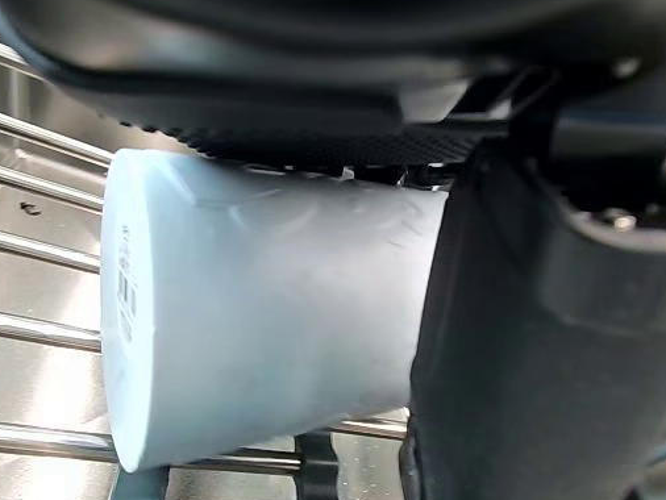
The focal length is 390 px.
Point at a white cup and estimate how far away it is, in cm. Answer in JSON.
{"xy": [252, 307], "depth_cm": 7.4}
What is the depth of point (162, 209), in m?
0.07
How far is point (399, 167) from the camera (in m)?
0.09
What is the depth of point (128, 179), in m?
0.08
